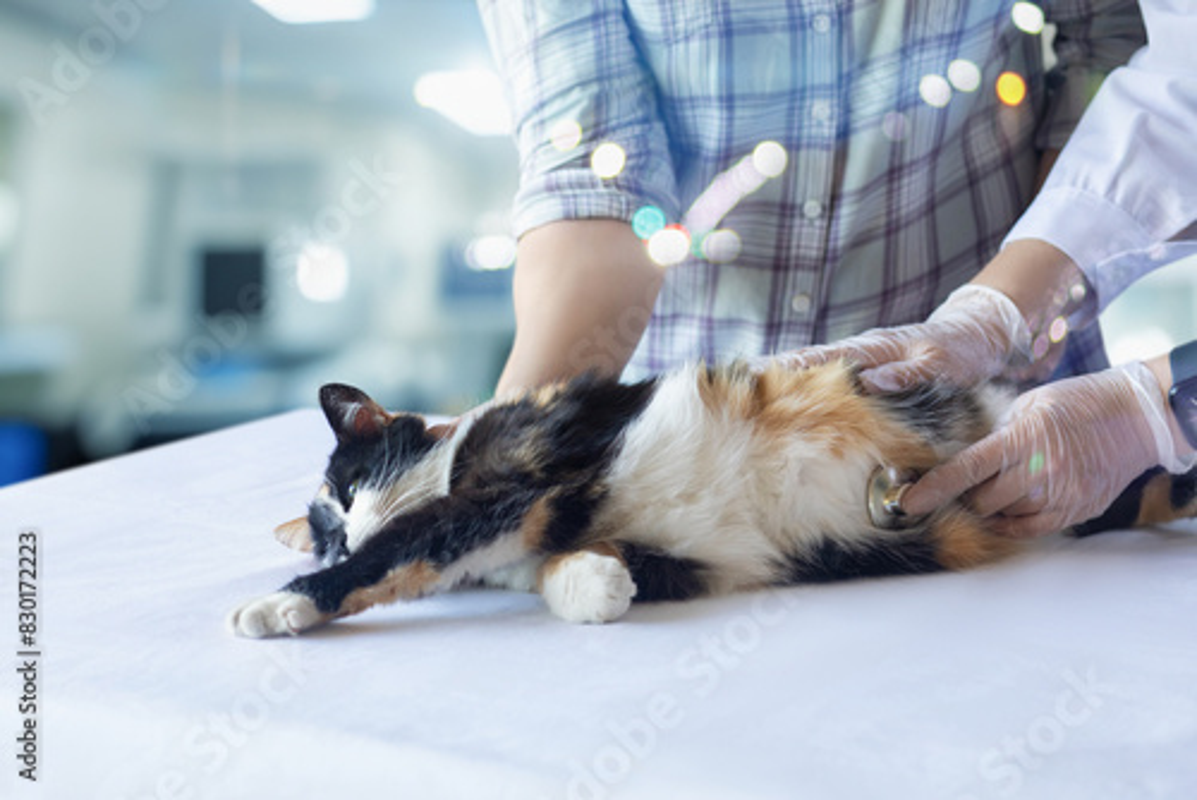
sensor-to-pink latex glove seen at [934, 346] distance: 30 inches
